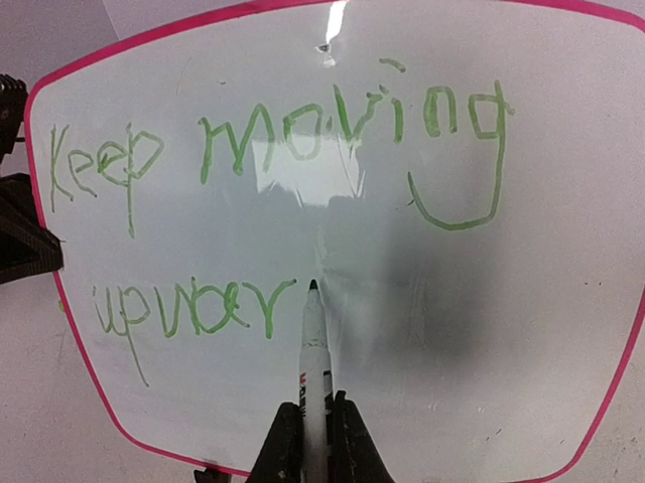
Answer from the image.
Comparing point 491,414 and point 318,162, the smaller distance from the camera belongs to point 318,162.
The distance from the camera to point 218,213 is 147 mm.
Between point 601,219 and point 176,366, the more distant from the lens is point 176,366.
